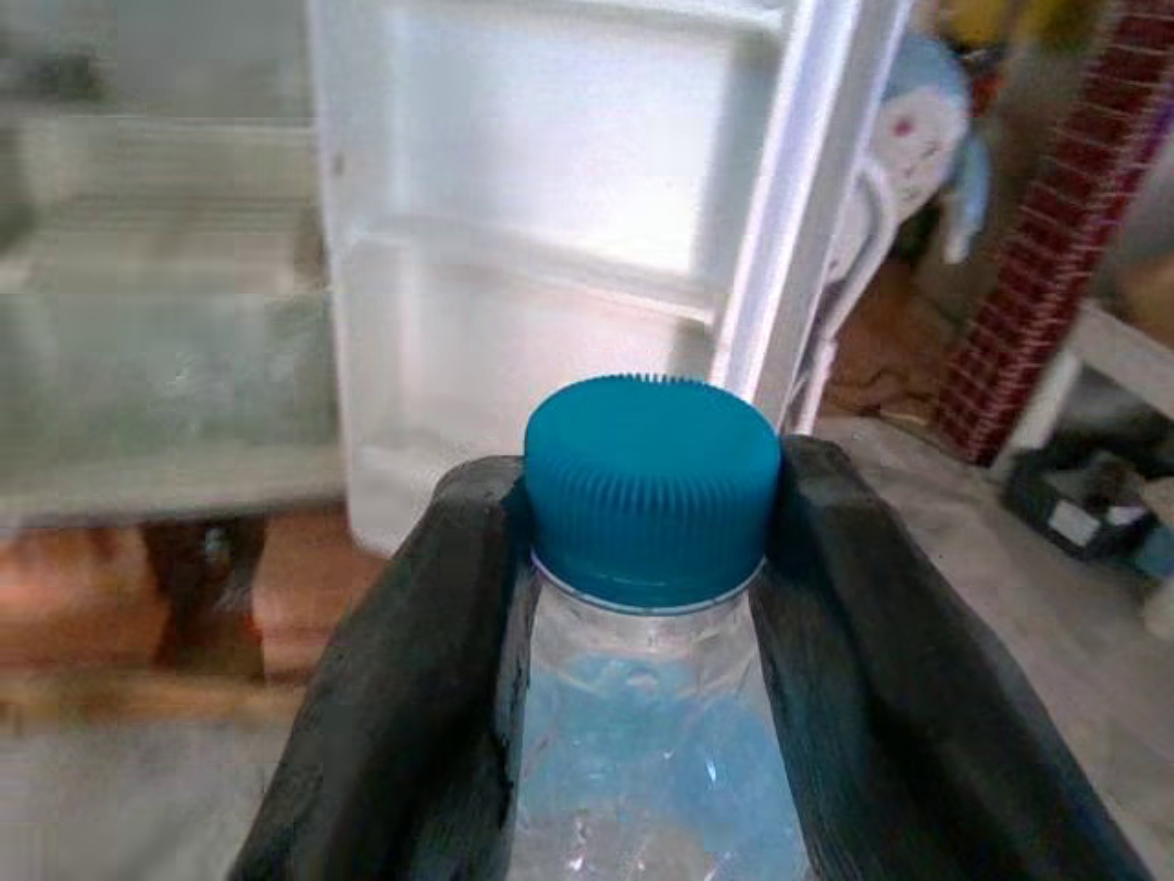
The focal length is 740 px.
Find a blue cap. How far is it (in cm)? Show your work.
Pixel: (650, 472)
Endpoints: (526, 487), (772, 500)
Apparent size = √((772 − 526)² + (500 − 487)²) = 246 px
True size ≈ 2.7 cm
Depth = focal length × true size / apparent size = 740 × 2.7 / 246 = 8.1 cm
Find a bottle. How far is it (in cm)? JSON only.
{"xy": [653, 775], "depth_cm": 10.3}
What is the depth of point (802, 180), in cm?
45.6
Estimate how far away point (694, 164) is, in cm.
54.4
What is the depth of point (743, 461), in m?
0.081
